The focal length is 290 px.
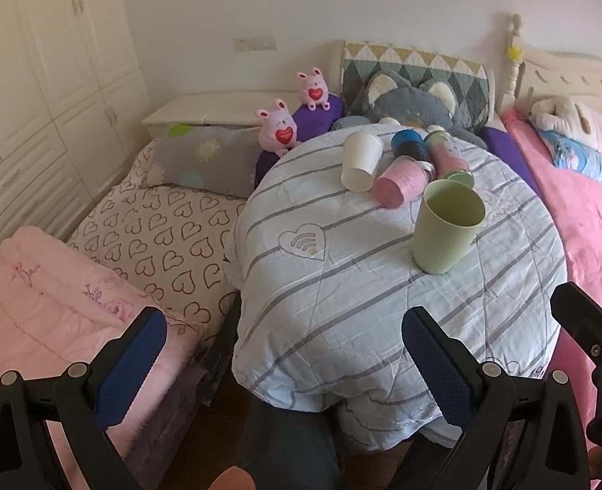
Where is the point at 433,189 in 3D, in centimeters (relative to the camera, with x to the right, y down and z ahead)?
(15.9, -6.4, 31.0)

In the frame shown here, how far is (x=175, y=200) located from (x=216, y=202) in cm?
20.2

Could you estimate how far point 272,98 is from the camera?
1398 mm

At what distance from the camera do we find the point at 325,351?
0.992 feet

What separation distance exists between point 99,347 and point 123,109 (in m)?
1.761

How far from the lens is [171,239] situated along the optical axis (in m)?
1.003

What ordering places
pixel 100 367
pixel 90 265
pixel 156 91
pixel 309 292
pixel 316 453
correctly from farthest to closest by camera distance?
pixel 156 91
pixel 90 265
pixel 316 453
pixel 309 292
pixel 100 367

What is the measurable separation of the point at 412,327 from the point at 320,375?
0.844 ft

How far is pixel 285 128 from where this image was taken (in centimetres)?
75.8

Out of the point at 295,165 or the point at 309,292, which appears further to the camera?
the point at 295,165

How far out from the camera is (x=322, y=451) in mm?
374

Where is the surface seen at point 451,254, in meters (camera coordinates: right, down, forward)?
(0.176, 0.013, 0.301)

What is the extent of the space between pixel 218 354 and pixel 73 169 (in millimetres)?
1485

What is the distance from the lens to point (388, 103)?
972mm

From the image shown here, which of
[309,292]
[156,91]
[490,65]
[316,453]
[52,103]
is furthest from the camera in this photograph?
[156,91]

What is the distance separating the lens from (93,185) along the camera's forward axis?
1482 millimetres

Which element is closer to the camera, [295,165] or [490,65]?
[295,165]

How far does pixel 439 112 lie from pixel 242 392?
1258mm

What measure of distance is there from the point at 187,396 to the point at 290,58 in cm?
155.1

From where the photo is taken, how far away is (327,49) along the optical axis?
1183 mm

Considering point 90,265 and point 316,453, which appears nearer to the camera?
point 316,453

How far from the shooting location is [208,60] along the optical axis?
4.619 ft

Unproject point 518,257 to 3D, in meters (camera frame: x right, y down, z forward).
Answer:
(0.331, 0.025, 0.339)
